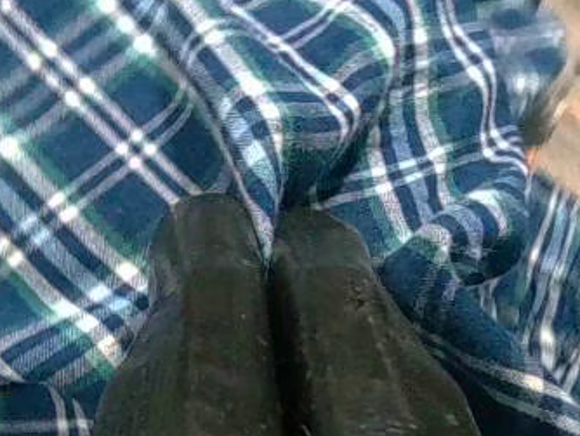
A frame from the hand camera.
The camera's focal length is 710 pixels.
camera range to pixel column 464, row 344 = 10 centimetres
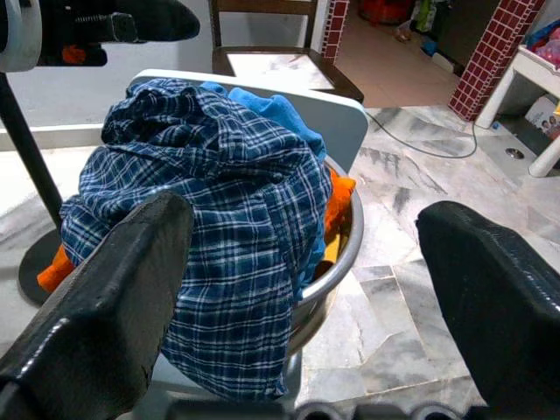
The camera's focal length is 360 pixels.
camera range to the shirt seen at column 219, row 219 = 28 centimetres
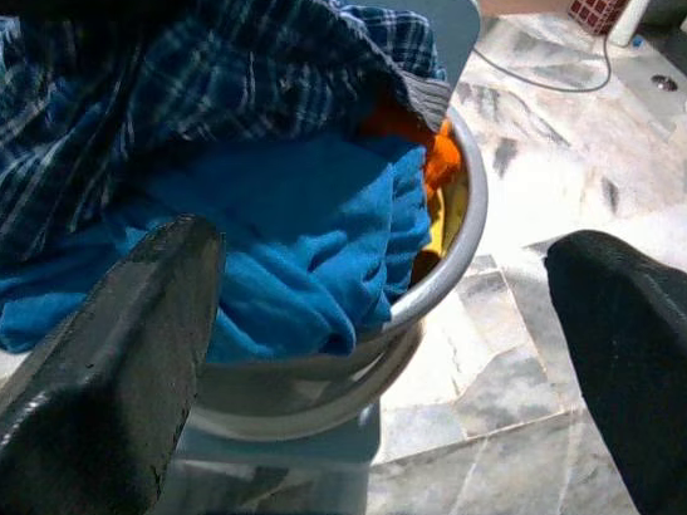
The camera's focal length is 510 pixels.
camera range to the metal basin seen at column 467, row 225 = 34 centimetres
